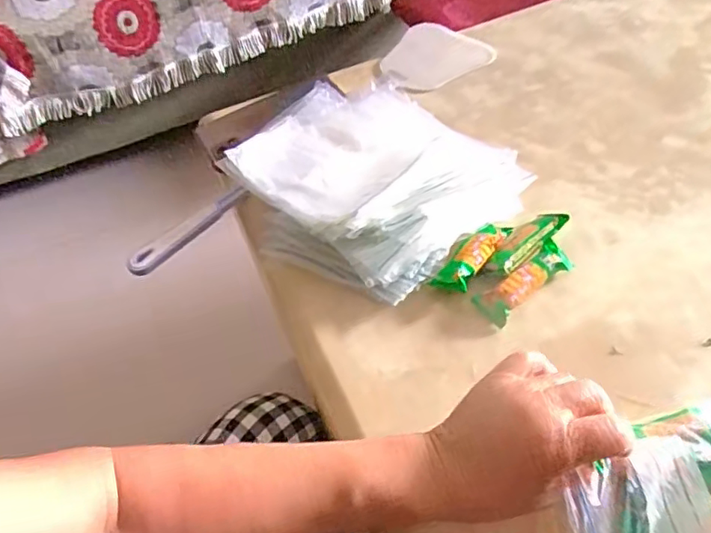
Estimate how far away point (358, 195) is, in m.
0.50
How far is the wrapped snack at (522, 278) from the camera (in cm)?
46.8
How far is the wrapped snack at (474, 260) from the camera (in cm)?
48.7
